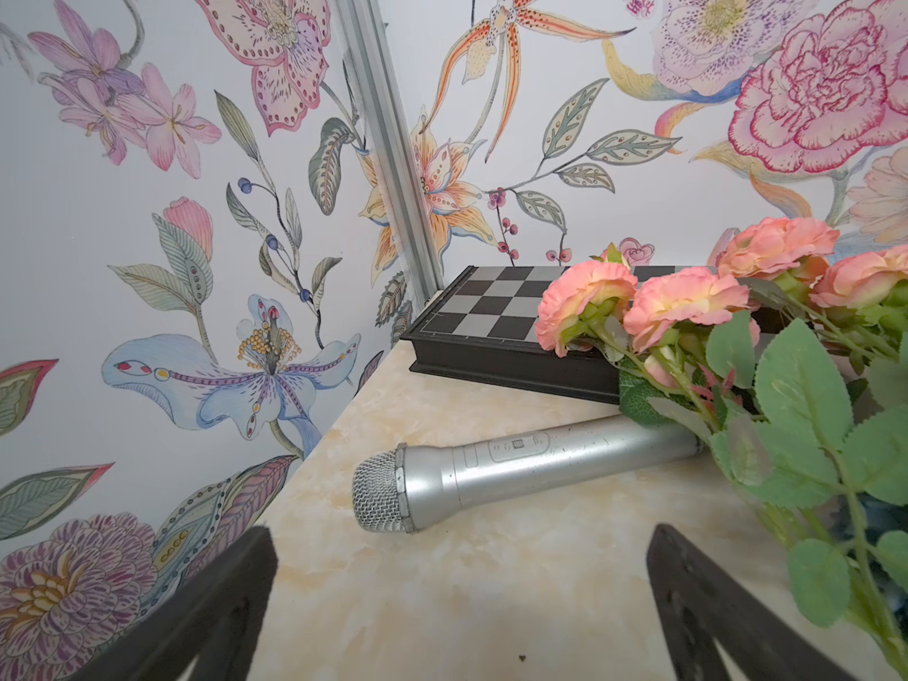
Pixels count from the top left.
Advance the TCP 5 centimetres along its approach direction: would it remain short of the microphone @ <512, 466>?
yes
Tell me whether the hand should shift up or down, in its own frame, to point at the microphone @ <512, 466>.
down
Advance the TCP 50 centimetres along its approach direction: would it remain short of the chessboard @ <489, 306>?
no
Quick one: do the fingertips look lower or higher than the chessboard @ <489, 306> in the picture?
lower
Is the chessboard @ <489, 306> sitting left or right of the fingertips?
right
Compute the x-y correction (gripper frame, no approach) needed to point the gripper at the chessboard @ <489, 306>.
right: 2.7 centimetres and down: 6.4 centimetres
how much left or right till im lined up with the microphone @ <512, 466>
right: 2.9 centimetres
